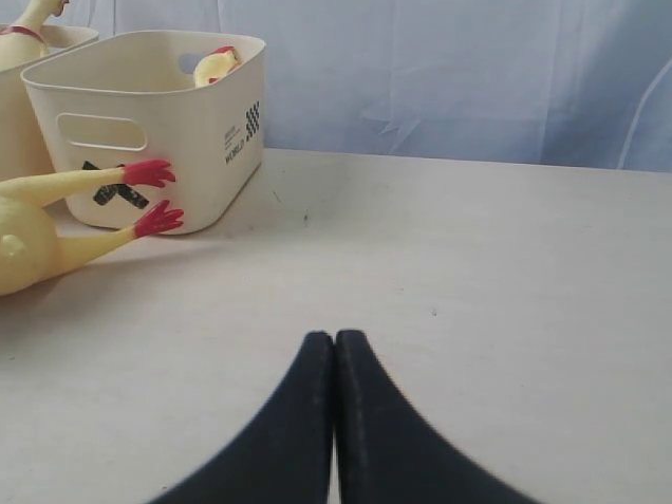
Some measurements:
distance from camera to the spot at x=212, y=352? Tell me briefly.
Roughly 37.0 centimeters from the viewpoint.
Looking at this photo, is the spot at x=85, y=413 or the spot at x=132, y=236 farther from where the picture was taken? Tell me briefly.
The spot at x=132, y=236, by depth.
Give me the depth of the spot at x=347, y=362. Tell me briefly.
Its depth is about 9.9 centimeters.
I'd like the distance from the camera to the spot at x=626, y=77. Tell me briefly.
It's about 64.9 centimeters away.
Let me know the depth of the spot at x=465, y=323. Tell me briefly.
Looks like 40.0 centimeters.
